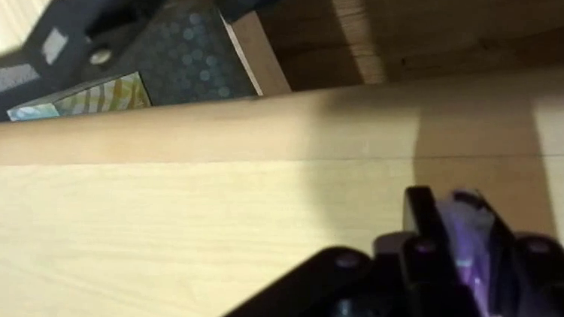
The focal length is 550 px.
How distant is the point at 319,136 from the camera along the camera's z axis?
0.796 ft

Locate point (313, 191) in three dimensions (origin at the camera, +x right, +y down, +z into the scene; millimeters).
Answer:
(15, 16, 260)

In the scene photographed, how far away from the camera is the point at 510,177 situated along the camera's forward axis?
7.83 inches

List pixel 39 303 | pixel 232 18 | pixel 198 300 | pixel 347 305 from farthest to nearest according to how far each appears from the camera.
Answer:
1. pixel 39 303
2. pixel 198 300
3. pixel 232 18
4. pixel 347 305

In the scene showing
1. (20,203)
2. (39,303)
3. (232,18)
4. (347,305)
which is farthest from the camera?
(39,303)

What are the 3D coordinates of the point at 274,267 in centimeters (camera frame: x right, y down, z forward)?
(-0.4, 6.0, 30.4)

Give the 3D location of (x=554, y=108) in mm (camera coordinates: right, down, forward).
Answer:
(93, -17, 179)

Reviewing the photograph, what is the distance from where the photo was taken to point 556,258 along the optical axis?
0.385 feet

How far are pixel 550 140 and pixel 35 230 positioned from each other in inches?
15.33

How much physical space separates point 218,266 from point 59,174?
131mm

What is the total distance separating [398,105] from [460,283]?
4.85 inches

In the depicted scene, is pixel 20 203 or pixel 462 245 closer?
pixel 462 245

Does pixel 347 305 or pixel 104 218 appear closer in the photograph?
pixel 347 305

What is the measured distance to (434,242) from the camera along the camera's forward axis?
126 millimetres

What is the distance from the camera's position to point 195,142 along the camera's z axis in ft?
0.959

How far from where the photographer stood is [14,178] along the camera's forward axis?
424 mm

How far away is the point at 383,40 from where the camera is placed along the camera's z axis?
1.143 m

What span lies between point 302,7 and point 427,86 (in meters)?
1.049

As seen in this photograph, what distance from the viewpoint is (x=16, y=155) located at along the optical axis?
1.316 ft

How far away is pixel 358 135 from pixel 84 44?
109 millimetres

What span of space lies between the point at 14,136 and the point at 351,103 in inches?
10.32

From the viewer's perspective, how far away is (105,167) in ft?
1.143

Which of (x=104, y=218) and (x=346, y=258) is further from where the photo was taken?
(x=104, y=218)
